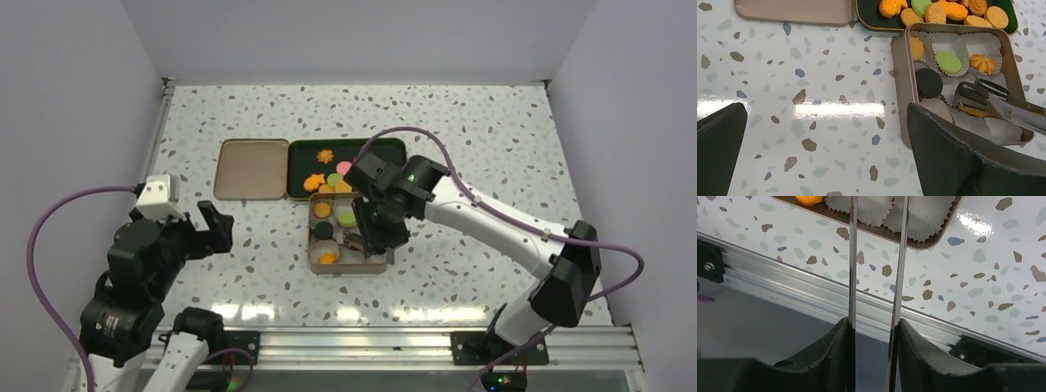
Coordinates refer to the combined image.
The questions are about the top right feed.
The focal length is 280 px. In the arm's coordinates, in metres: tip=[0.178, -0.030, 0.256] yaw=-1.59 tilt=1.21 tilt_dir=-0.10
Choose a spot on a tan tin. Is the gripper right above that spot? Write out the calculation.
Tan tin: at (897, 73)
Spot straight below the gripper: (793, 143)
Error right in the image ≈ 0.153 m
Error up in the image ≈ 0.104 m
Image right, in the arm's axes = (cos(yaw), sin(yaw)) = (cos(-1.59), sin(-1.59)) = (-0.019, -1.000)
Image up, in the arm's axes = (-sin(yaw), cos(yaw)) = (1.000, -0.019)
Move = error right * image right + error up * image up = 0.153 * (-0.019, -1.000) + 0.104 * (1.000, -0.019) = (0.101, -0.155) m
Goal = tip + move = (0.178, -0.030) + (0.101, -0.155) = (0.279, -0.185) m
Distance to move = sqrt(0.101^2 + (-0.155)^2) = 0.185 m
Lined up (within 0.02 m)? 0.185 >= 0.02, so no
